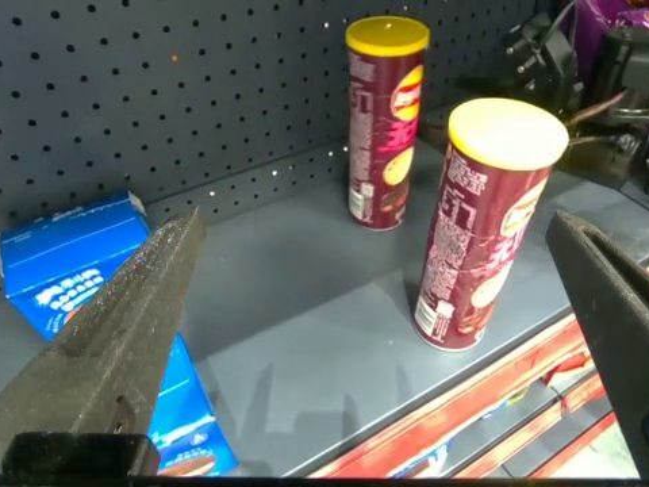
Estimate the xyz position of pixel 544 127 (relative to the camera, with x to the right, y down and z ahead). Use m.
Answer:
(0.133, -0.070, 0.260)

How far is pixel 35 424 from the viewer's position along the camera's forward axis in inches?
2.63

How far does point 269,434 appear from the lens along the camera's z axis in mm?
342

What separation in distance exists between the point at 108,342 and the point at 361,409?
305 millimetres

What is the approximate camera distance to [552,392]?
78.7 centimetres

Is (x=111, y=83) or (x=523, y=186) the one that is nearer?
(x=523, y=186)

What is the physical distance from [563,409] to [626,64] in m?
0.676

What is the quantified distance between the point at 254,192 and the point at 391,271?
0.192m

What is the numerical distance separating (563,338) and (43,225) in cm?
48.8

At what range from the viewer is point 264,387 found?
1.218ft

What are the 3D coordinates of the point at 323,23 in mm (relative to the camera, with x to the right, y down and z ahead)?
(0, -217, 436)

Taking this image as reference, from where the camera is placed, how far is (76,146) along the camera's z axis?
399 millimetres

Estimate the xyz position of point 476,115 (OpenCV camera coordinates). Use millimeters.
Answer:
(94, -78, 267)

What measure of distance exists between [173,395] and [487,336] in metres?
0.278

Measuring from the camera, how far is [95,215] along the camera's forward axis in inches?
15.57

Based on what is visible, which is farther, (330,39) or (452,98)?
(452,98)

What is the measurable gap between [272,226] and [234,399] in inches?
8.40

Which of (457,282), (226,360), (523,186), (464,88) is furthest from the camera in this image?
(464,88)

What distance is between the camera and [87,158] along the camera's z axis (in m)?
0.411

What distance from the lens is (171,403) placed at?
0.260m

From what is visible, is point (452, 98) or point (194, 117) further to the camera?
point (452, 98)

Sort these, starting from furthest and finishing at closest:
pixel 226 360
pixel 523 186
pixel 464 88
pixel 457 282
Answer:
pixel 464 88, pixel 226 360, pixel 457 282, pixel 523 186

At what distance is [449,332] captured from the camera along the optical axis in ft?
1.212
